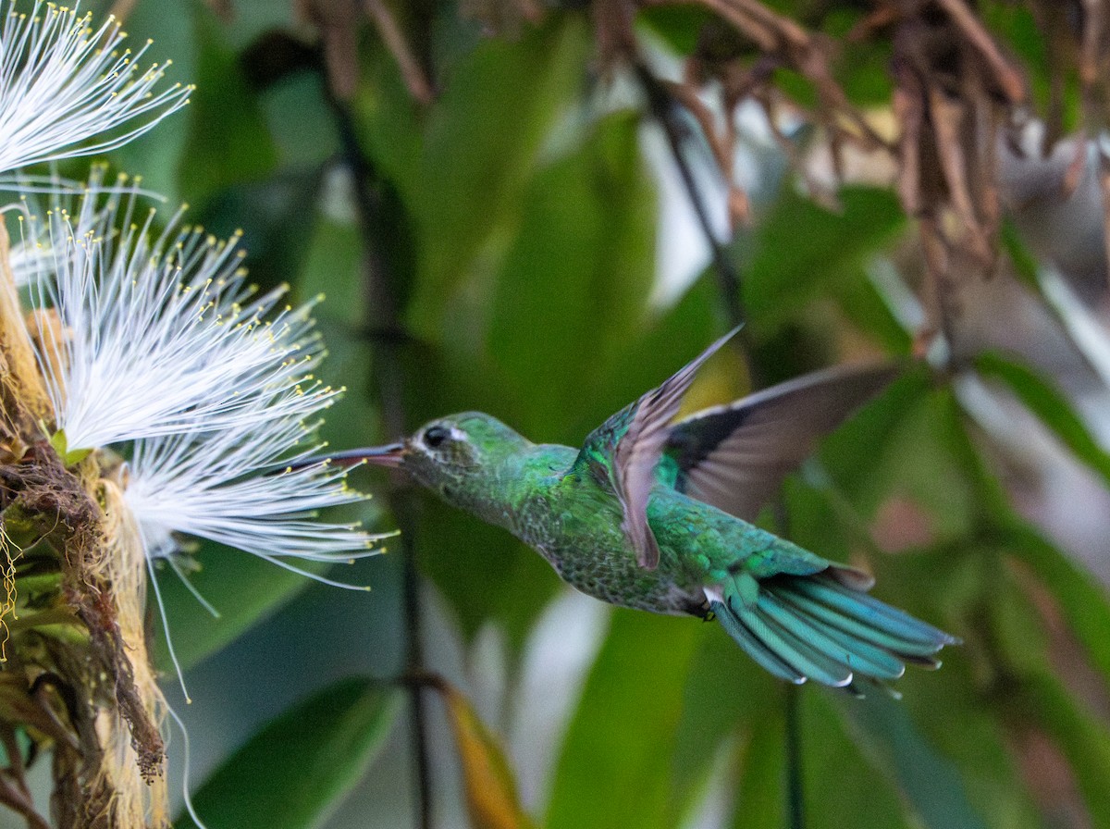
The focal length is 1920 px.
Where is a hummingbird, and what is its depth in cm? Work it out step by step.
Position in the image: (684, 516)
Endpoints: (316, 458), (955, 640)
Apparent size = √((955 - 316)² + (640 - 458)²) = 664 px
Actual size ≈ 9.5 cm
Distance = focal length × actual size / apparent size = 1920 × 9.5 / 664 = 27.5 cm
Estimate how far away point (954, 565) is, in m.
0.397
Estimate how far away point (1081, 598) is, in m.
0.377
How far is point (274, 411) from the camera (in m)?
0.267
